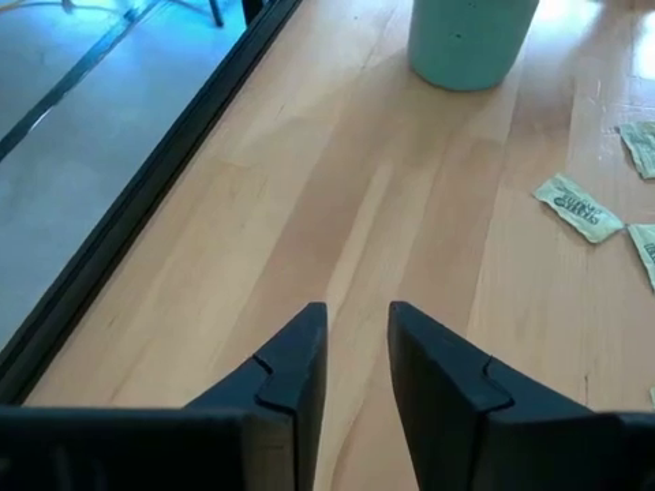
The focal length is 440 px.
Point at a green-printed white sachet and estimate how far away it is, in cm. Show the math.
Pixel: (561, 192)
Edge pixels: (546, 182), (610, 235)
Span in pixels = √((610 − 546)² + (235 − 182)²) = 83 px
True span ≈ 5.9 cm
Distance from the camera = focal length × true span / span in pixels = 440 × 5.9 / 83 = 31.3 cm
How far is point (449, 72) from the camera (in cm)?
38.5
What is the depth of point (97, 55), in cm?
189.4
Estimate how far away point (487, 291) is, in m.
0.296
